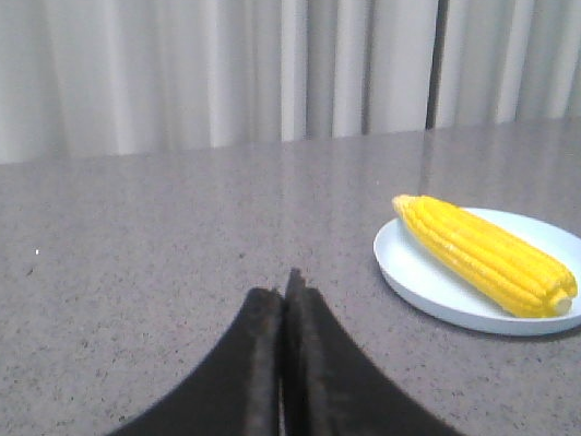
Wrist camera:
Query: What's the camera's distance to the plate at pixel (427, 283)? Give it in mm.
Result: 434 mm
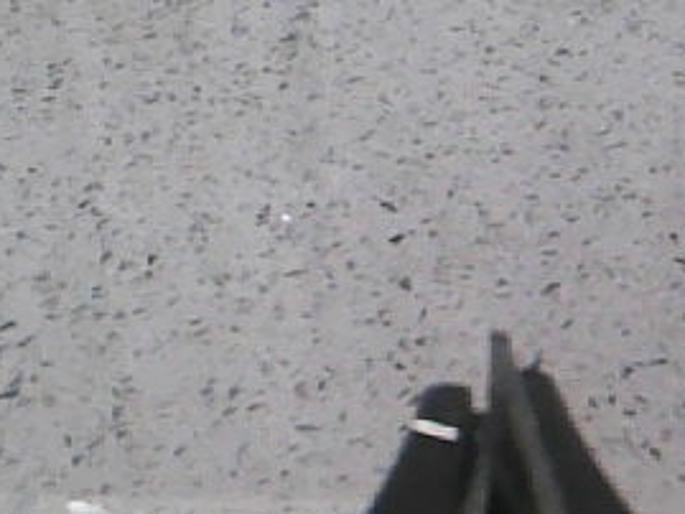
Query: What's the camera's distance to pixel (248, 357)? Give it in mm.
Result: 193 mm
